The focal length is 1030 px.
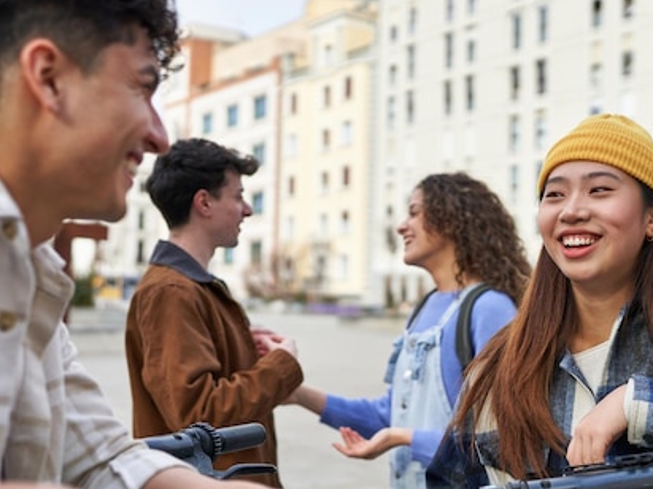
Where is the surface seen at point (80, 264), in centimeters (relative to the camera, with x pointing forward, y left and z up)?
(6675, 1578, -128)

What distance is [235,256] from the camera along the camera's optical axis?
70.1 meters

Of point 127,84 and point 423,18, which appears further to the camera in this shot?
point 423,18

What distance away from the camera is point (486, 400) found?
229cm

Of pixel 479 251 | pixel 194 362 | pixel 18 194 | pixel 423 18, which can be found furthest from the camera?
pixel 423 18

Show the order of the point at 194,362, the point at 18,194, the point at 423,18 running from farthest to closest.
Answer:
1. the point at 423,18
2. the point at 194,362
3. the point at 18,194

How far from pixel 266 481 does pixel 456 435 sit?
4.23 feet

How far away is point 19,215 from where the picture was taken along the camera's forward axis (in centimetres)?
122

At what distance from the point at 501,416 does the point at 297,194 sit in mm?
62813

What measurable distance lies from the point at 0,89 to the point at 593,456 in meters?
1.22

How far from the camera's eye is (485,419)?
7.41 feet

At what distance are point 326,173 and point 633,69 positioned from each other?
22.9 meters

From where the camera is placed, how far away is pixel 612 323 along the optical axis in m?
2.29

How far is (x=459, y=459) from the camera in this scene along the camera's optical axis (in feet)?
7.45

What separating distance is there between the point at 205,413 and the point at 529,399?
1248mm

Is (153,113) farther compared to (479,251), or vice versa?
(479,251)

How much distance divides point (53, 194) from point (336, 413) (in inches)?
106

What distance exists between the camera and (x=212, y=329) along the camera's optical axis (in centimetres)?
341

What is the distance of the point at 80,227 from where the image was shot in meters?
7.35

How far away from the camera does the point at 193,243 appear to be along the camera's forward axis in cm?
359

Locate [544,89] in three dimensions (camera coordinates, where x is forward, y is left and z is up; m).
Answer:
(47.89, -10.08, 7.17)

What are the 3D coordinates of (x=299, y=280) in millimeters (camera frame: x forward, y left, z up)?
(62498, 1627, -2162)

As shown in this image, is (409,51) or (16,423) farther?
(409,51)
